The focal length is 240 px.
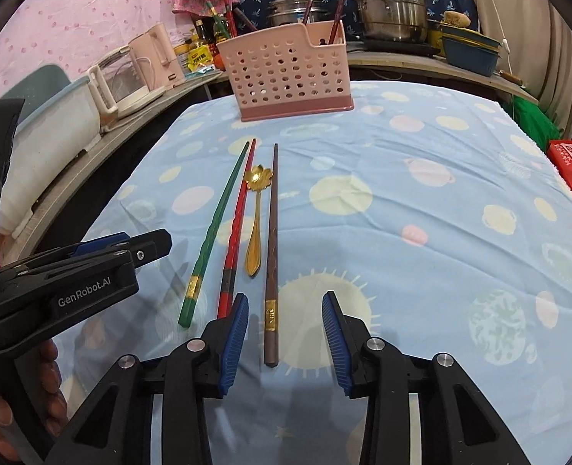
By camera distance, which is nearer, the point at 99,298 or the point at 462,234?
the point at 99,298

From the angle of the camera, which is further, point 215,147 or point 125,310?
point 215,147

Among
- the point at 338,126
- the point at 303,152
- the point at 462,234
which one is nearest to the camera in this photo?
the point at 462,234

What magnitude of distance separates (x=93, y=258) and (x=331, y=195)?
0.575 ft

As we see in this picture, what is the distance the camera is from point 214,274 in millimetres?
169

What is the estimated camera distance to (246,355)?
12.5 cm

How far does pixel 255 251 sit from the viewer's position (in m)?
0.174

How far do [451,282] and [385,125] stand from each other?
221 millimetres

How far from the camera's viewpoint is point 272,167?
24.3 cm

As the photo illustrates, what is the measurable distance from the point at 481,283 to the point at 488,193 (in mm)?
104

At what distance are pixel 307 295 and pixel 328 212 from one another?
7.2cm

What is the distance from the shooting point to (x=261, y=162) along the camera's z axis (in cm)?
25.7

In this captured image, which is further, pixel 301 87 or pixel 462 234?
pixel 301 87

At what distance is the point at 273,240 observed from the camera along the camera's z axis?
17.8cm

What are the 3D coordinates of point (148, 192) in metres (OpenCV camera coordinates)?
(-0.184, -0.055, 0.279)

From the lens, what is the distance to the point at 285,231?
0.596 ft

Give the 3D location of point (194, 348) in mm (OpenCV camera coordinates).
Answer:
(-32, 40, 72)

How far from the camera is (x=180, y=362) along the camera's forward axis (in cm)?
6.4

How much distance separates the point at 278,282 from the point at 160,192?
0.210 m

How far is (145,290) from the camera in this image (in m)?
0.172

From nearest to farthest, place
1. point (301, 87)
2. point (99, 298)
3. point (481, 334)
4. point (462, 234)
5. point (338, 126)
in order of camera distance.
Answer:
point (99, 298), point (481, 334), point (462, 234), point (338, 126), point (301, 87)

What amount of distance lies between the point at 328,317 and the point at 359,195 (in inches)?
4.74

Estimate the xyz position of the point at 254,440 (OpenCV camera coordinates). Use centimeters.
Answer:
(-1.7, 10.9, 9.0)
